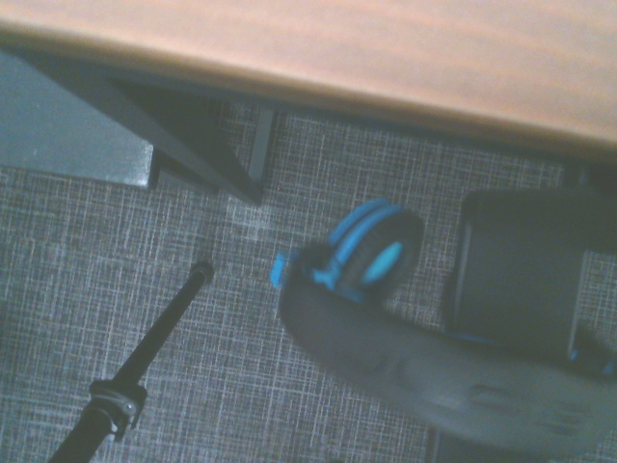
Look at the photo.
[INFO] true distance the spot at (265, 389) to the spot at (212, 310): 13.0 centimeters.
[INFO] depth gap the spot at (264, 158) vs the spot at (112, 397): 31.5 centimeters.
[INFO] nearer the camera, the spot at (231, 325) or the spot at (7, 64): The spot at (7, 64).
